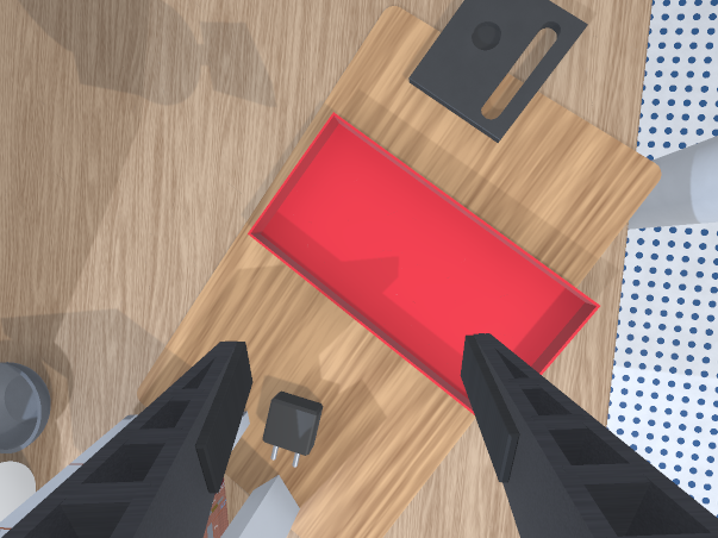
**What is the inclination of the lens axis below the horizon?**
about 80°

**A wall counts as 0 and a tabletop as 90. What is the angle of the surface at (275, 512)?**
about 0°

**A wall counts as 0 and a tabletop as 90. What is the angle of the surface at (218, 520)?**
about 0°

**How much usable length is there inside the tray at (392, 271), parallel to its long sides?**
about 235 mm

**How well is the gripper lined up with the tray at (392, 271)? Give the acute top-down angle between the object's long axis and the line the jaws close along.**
about 39°

